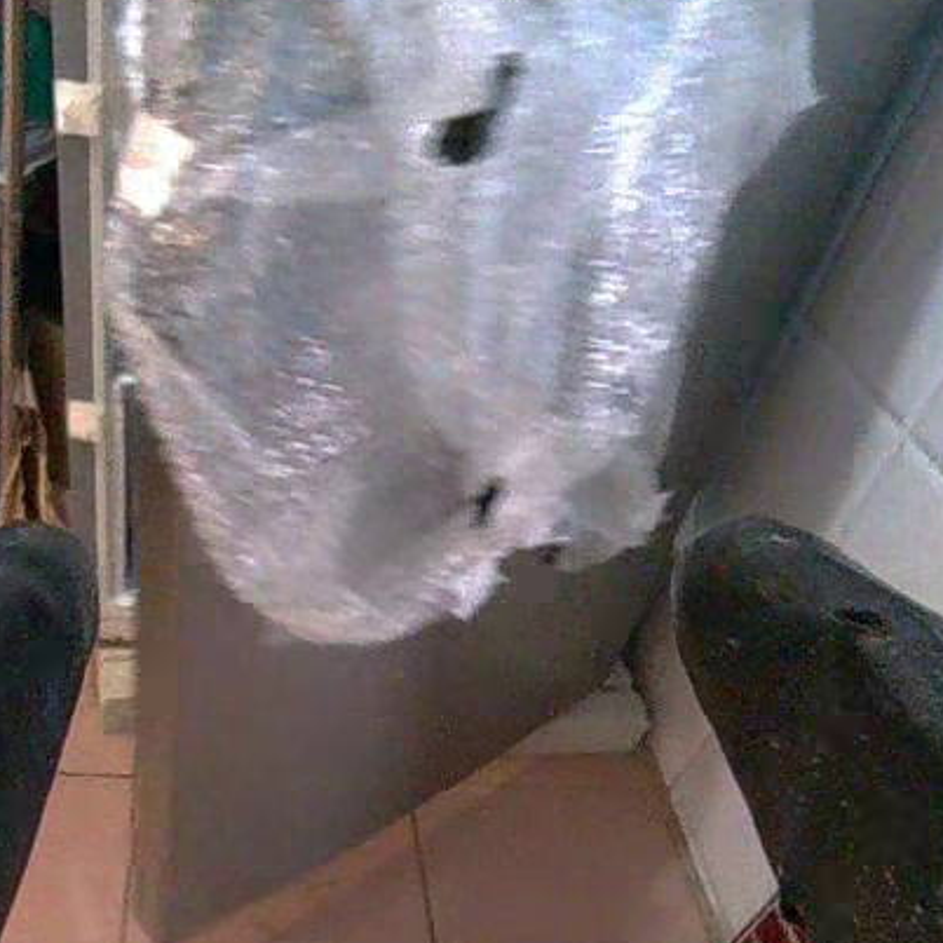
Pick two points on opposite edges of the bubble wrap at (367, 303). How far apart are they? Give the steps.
Physical span ≈ 25.6 cm
Endpoints: (109, 303), (688, 303)
Span in the image = 688 - 109 = 579 px
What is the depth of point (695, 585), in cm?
10.0
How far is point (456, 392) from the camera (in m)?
0.424
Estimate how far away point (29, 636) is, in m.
0.084
